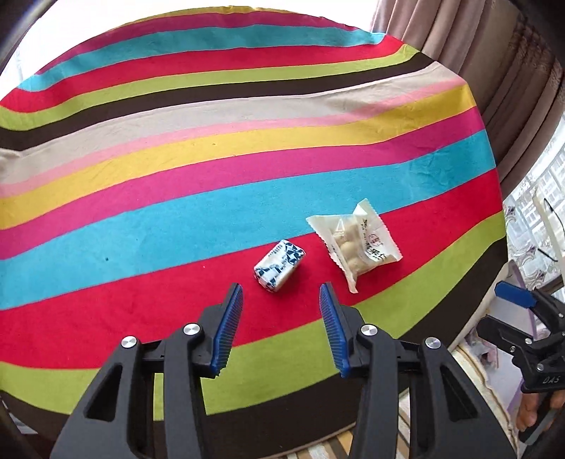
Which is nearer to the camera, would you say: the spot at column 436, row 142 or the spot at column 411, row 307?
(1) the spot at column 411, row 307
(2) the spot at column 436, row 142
1

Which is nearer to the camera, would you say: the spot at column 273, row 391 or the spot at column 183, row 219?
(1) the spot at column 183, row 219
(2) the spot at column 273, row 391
2

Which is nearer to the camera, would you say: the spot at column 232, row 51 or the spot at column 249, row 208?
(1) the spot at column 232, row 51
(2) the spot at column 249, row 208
2

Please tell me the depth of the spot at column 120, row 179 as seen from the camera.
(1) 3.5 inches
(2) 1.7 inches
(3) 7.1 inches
3

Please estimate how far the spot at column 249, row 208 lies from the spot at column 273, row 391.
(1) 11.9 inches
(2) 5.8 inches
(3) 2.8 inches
2

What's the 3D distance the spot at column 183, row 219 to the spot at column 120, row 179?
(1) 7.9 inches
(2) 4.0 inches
2

